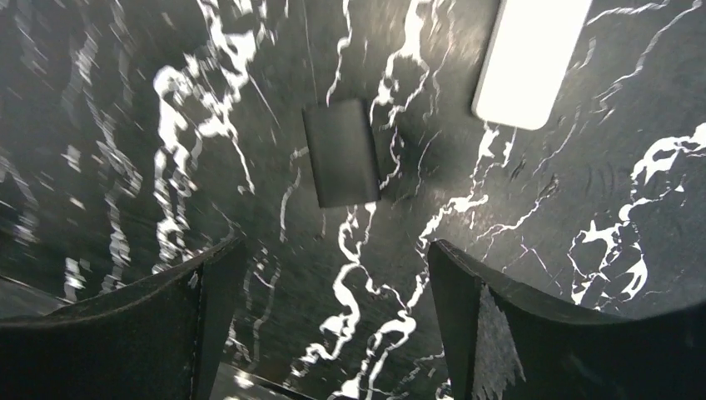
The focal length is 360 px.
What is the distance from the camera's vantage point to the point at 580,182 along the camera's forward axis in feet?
0.681

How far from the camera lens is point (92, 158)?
0.252 meters

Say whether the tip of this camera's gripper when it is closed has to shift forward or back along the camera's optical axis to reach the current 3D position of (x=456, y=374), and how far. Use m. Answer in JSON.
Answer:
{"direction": "back", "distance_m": 0.036}

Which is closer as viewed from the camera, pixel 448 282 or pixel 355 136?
pixel 448 282

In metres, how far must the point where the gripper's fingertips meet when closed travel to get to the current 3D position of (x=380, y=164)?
0.087

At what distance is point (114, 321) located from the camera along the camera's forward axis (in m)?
0.068

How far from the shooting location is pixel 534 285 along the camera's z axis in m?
0.233

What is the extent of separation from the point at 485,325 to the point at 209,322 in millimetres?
82

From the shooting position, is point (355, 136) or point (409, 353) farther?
point (409, 353)

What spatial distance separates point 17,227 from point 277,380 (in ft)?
0.789

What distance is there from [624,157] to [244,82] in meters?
0.224

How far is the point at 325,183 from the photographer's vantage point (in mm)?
231

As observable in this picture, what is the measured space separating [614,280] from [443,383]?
0.453ft

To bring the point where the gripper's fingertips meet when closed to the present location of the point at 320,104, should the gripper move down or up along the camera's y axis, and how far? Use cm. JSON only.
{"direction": "up", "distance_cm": 7.7}

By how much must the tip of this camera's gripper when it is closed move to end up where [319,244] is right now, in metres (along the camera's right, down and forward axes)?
(-0.016, 0.010, 0.098)

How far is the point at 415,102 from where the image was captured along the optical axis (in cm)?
20.7

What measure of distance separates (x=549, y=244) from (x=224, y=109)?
0.719ft

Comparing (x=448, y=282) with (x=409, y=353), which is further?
(x=409, y=353)

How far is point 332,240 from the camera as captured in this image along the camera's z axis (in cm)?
24.4

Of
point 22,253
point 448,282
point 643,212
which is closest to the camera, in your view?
point 448,282

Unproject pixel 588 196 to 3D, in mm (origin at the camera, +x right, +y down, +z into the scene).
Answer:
(137, -4, 210)

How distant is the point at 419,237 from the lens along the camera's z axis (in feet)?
0.769

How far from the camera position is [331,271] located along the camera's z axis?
0.253 m

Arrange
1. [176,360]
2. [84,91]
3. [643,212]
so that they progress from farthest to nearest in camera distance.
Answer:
1. [84,91]
2. [643,212]
3. [176,360]

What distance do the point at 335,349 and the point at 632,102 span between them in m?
0.247

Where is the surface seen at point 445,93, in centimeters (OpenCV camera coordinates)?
(5.2, -6.2, 20.3)

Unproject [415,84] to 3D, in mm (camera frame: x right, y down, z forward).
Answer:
(35, -67, 204)
